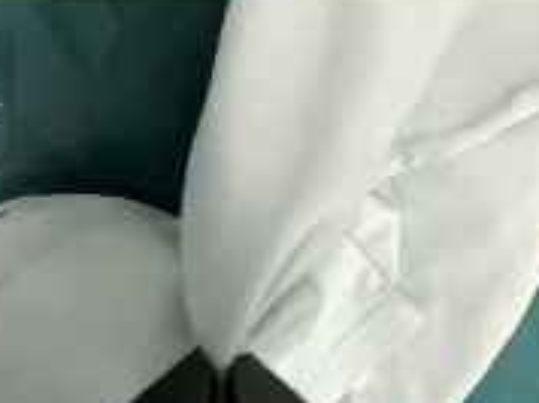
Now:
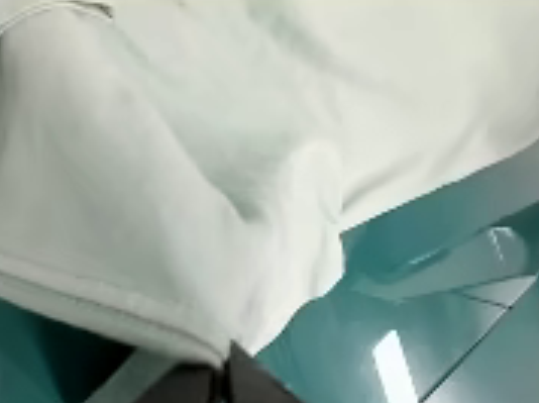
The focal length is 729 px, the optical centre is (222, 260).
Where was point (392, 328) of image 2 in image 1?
out of view
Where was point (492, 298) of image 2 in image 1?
out of view
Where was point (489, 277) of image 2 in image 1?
out of view
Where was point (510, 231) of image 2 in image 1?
out of view
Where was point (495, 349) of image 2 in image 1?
out of view
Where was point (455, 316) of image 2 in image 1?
out of view
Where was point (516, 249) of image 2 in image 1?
out of view
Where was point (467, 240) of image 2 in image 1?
out of view
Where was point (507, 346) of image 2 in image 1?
out of view
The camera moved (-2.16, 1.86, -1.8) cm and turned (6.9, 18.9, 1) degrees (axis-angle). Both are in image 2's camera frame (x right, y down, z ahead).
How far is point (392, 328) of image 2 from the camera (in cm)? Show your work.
In image 1: out of view, so can't triangulate
Estimated depth ≈ 45.8 cm
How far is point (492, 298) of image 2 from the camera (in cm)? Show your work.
In image 1: out of view, so can't triangulate
Estimated depth ≈ 52.0 cm
